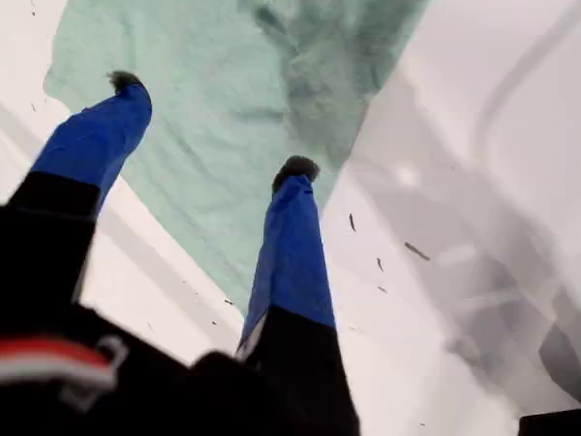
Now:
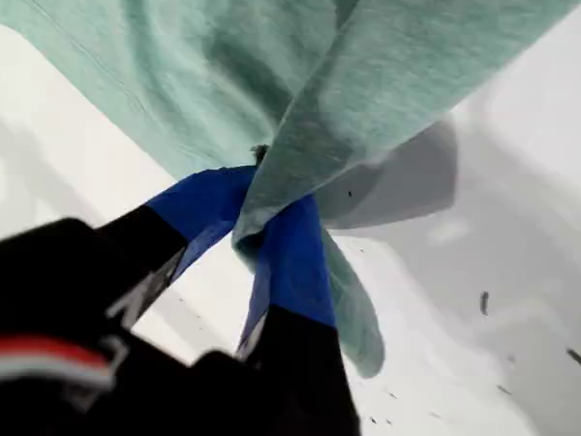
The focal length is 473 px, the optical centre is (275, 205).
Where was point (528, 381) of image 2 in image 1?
[404, 263]
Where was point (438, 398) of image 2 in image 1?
[356, 305]
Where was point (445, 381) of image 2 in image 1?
[357, 285]
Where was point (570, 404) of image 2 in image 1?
[436, 275]
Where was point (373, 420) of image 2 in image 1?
hidden
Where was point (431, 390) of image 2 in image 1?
[350, 299]
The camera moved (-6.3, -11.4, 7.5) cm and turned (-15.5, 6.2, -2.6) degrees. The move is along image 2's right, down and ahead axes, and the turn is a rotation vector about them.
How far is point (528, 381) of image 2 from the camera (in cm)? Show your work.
Match in image 1: (404, 263)
Lens distortion: small
With the camera's turn undone = (404, 263) rotated by (15.5, -6.2, 2.6) degrees = (351, 139)
Parallax in y = 139 - 381 = -242 px
Pixels from centre = 139 - 205 = -66 px
Depth = (focal length × move down - pixels from centre × move ahead) / parallax = (473 × (-11.4) - (-66) × 7.5) / (-242) = (-5392.2 - (-495)) / (-242) = -4897.2 / (-242) = 20.2 cm
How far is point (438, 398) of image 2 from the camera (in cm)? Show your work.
Match in image 1: (356, 305)
Lens distortion: small
With the camera's turn undone = (356, 305) rotated by (15.5, -6.2, 2.6) degrees = (301, 177)
Parallax in y = 177 - 398 = -221 px
Pixels from centre = 177 - 205 = -28 px
Depth = (focal length × move down - pixels from centre × move ahead) / parallax = (473 × (-11.4) - (-28) × 7.5) / (-221) = (-5392.2 - (-210)) / (-221) = -5182.2 / (-221) = 23.4 cm
